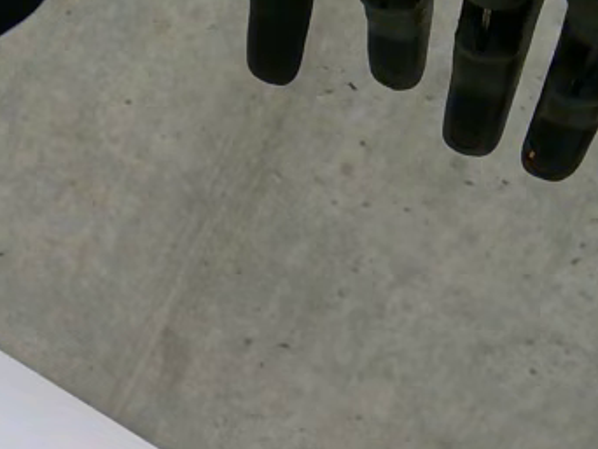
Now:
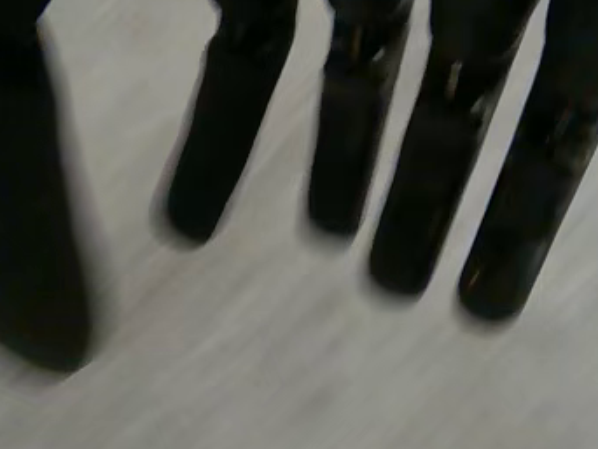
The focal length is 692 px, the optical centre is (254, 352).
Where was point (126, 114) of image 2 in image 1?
out of view
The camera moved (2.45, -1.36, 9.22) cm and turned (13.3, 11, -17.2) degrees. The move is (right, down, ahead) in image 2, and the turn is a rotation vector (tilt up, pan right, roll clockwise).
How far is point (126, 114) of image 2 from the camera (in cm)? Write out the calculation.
Match in image 1: out of view, so can't triangulate
Depth ~ 66.7 cm
